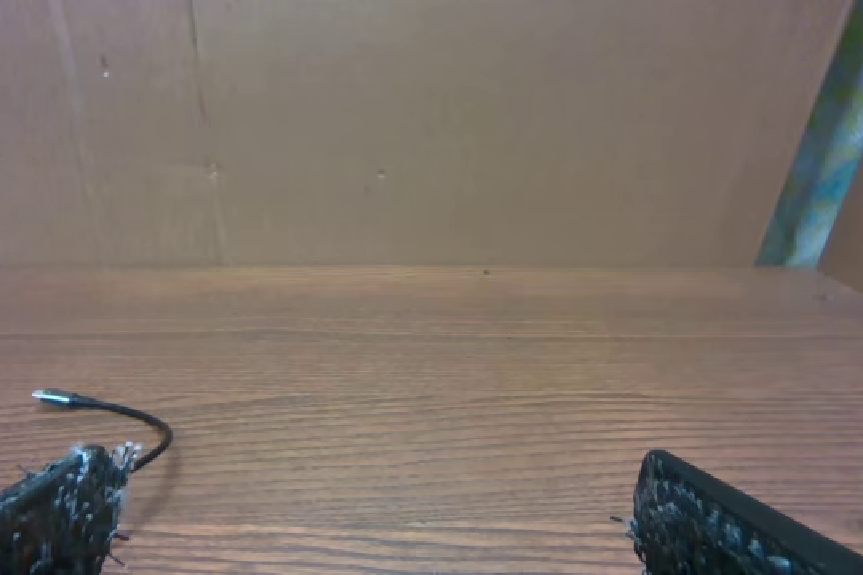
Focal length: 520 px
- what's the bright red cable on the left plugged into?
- the cable is black, and its visible end isn't plugged into anything
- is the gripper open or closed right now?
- it's open
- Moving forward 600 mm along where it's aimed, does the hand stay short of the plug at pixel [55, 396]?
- no
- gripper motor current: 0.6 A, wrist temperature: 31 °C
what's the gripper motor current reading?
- 0.6 A
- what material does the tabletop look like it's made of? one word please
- wood
